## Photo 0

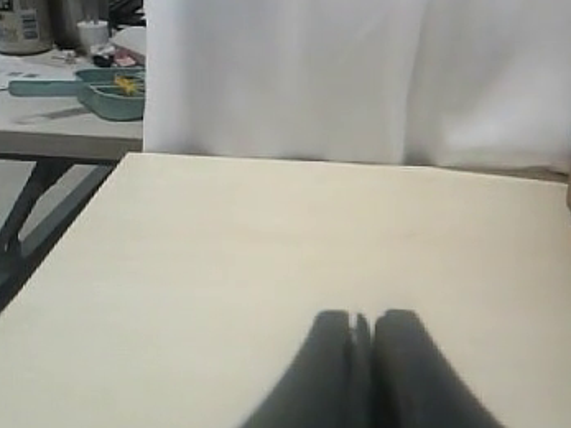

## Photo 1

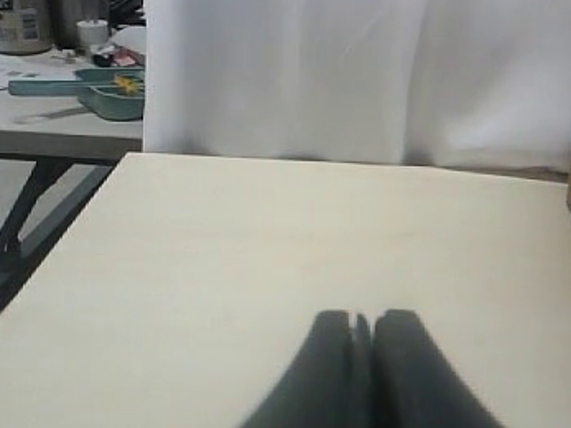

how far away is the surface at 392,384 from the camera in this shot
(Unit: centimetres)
approximately 9.4 centimeters

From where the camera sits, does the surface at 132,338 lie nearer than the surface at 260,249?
yes

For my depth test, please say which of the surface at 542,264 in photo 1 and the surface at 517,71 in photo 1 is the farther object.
the surface at 517,71 in photo 1

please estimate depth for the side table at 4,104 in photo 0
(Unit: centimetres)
approximately 88.3 centimeters

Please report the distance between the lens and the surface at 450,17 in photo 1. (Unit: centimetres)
approximately 64.9 centimeters

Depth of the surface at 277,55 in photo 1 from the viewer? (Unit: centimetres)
approximately 69.1 centimeters

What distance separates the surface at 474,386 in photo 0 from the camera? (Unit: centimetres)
approximately 45.2 centimeters

